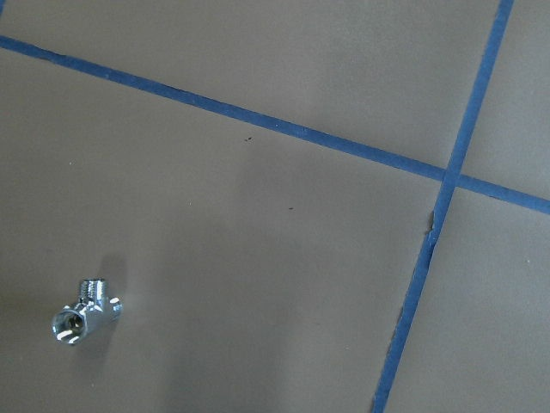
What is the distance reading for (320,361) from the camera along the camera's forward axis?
0.307 m

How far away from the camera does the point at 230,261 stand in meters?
0.315

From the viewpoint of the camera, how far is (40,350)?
0.322 m

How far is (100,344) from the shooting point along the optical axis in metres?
0.319

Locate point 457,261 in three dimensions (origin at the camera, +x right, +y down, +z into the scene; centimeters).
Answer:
(13.8, 4.3, 30.3)

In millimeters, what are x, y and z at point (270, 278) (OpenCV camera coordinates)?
(-5, 57, 312)

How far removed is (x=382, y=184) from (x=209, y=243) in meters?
0.144

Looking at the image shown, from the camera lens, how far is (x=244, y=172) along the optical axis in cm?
31.7

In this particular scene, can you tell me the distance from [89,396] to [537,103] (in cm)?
41.9

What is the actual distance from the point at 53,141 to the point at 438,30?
0.324 m

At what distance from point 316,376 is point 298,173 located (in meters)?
0.158

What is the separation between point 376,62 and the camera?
1.029 feet

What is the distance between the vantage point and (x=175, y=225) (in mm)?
319

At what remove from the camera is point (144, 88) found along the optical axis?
0.326 metres

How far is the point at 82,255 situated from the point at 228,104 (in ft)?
0.559

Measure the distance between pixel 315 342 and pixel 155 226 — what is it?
0.512 feet

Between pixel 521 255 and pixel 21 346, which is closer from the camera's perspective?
pixel 521 255

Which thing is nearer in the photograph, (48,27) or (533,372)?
(533,372)

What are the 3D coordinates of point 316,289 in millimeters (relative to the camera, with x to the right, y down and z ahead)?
(32, 66, 309)

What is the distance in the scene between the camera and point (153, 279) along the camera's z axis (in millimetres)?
318
